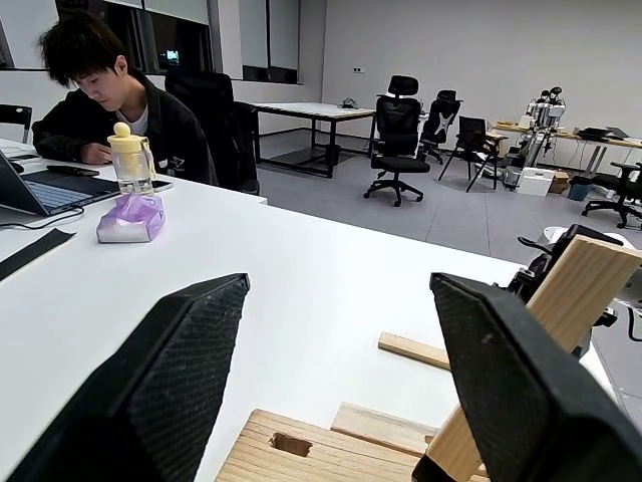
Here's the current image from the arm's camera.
Measured from the camera, is point <147, 328> farther than point <84, 175>? (Y/N) -> N
From the camera's point of view, is point <60, 186> more than 60 cm away? (Y/N) -> Y
how far between point <77, 190> and point <84, 277>
Give it in centimetres. A rough figure will do. Just the number. -> 45
For this image, is point <71, 75> less than 50 cm away from the camera? (Y/N) -> N
